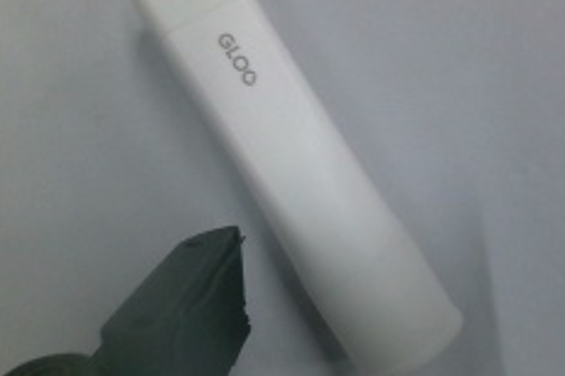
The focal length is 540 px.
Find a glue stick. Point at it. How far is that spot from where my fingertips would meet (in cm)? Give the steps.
Where the fingertips would meet: pixel (407, 259), depth ≈ 11.2 cm
Glue stick: pixel (293, 175), depth ≈ 9.9 cm
Ahead = object depth - fingertip depth = 9.9 - 11.2 = -1.3 cm
Right of the fingertips ≈ -2.2 cm
Down from the fingertips ≈ -1.6 cm
Distance = √(ahead² + right² + down²) = √((-1.3)² + (-2.2)² + (-1.6)²) = 3.0 cm
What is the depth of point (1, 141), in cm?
10.6
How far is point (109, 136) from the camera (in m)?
0.111
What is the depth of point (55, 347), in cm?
10.8
